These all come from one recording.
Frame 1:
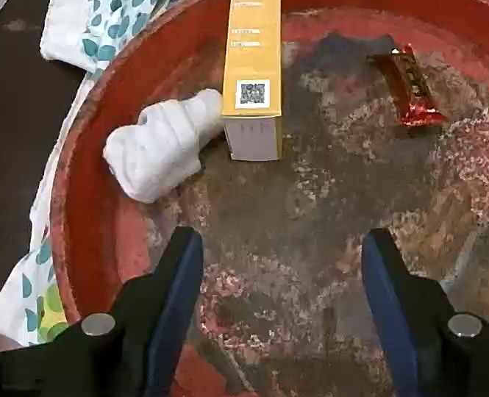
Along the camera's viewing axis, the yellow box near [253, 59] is 230 mm out.
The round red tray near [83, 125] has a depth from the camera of 242 mm.
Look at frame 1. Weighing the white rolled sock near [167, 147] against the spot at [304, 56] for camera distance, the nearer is the white rolled sock near [167, 147].
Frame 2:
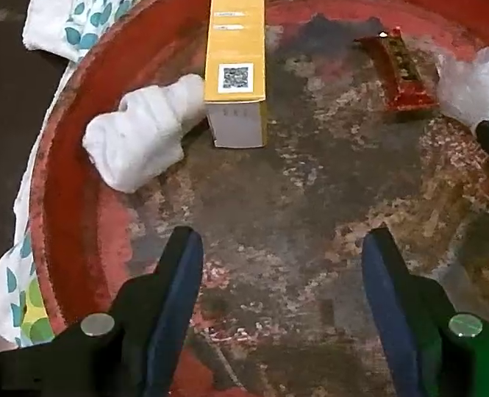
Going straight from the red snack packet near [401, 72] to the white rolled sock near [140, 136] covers 150 mm.
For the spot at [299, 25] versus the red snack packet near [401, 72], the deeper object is the spot at [299, 25].
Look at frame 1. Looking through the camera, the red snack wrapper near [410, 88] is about 250 mm away.
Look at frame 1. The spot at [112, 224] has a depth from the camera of 256 mm.
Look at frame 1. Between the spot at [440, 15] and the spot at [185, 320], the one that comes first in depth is the spot at [185, 320].
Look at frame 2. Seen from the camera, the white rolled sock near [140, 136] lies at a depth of 218 mm.
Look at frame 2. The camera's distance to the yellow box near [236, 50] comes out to 218 mm.
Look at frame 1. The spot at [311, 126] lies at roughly 269 mm from the camera.
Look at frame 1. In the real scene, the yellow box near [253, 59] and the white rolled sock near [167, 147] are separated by 65 mm, point to point.
